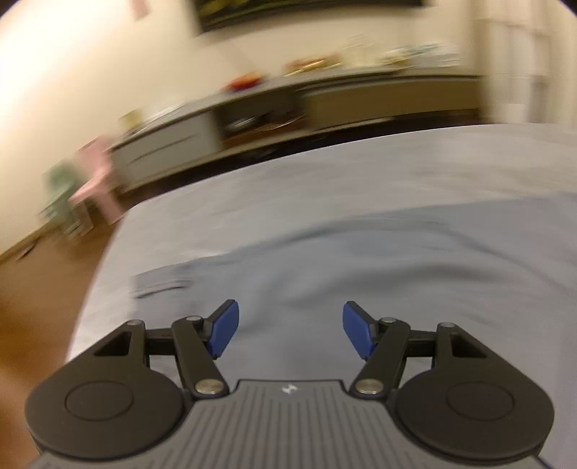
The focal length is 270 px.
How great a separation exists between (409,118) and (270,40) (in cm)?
92.8

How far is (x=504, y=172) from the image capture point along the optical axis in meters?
0.26

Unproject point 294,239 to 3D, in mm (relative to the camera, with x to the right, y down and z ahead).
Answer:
(6, -6, 258)

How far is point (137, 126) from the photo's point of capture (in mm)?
1306

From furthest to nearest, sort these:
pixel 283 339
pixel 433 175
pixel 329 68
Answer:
pixel 329 68 > pixel 433 175 > pixel 283 339

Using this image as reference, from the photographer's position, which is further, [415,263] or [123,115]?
[123,115]

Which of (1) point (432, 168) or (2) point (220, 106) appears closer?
(1) point (432, 168)

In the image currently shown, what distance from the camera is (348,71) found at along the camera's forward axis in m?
1.15

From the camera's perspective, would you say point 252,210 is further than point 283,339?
Yes

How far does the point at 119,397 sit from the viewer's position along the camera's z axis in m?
0.05

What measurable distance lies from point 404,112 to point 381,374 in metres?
1.53

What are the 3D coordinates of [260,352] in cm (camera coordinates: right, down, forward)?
(-2.0, 7.7, 18.3)

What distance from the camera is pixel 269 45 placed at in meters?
1.23

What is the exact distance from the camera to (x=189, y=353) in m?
0.07

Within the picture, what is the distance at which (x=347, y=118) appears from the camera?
124.3 centimetres

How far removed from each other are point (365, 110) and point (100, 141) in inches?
64.72

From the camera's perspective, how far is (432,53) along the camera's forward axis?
1.21 meters

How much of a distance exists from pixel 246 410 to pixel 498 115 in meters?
2.15

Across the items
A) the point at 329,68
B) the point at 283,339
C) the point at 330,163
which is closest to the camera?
the point at 283,339

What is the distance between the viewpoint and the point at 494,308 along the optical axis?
15.6cm

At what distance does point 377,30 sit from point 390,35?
0.09 meters

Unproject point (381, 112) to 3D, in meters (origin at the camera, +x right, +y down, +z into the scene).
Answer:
(0.494, -0.703, 1.237)

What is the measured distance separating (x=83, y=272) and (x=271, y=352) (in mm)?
1414
